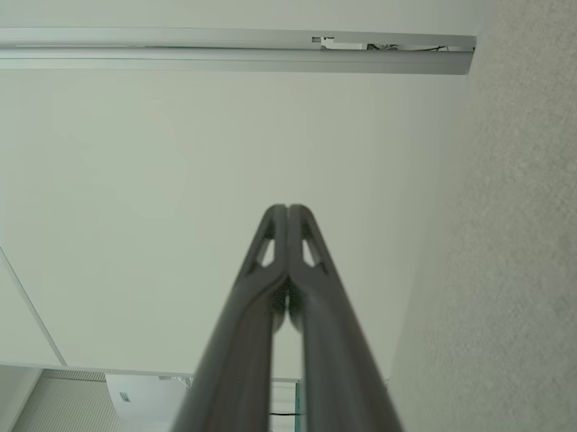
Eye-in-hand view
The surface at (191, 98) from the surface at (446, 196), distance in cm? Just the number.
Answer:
49.3
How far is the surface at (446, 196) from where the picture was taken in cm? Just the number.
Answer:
37.1
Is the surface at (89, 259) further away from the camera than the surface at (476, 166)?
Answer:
Yep
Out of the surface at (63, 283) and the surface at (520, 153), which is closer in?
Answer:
surface at (520, 153)
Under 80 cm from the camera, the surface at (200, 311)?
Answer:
Nope
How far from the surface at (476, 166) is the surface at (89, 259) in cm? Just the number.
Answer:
87.7
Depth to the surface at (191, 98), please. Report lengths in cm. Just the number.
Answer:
68.4
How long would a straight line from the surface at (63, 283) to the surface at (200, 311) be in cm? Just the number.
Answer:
34.2
